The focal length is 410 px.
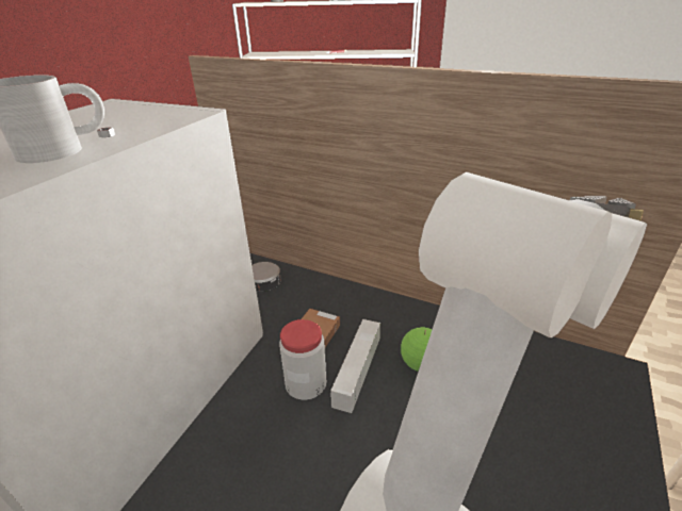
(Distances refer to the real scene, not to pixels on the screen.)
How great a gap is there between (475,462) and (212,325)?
477 mm

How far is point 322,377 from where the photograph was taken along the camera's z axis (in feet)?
2.35

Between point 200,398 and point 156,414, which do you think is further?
point 200,398

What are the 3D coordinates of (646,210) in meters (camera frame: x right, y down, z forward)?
(0.587, -0.087, 0.796)

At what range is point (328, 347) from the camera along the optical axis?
832 millimetres

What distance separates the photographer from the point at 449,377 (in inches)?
13.05

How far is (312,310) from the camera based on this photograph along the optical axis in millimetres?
893

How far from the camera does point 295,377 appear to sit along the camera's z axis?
27.26 inches

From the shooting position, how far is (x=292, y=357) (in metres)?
0.67

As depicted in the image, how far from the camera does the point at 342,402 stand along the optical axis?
695 mm

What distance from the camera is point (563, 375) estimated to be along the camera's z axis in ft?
2.50

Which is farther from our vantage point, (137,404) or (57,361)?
(137,404)

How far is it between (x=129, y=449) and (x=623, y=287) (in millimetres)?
973

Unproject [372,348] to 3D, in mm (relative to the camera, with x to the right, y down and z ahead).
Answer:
(60, 177, 788)

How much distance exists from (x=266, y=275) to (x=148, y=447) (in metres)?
0.46

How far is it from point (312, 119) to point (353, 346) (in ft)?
1.88

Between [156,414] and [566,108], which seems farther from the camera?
[566,108]
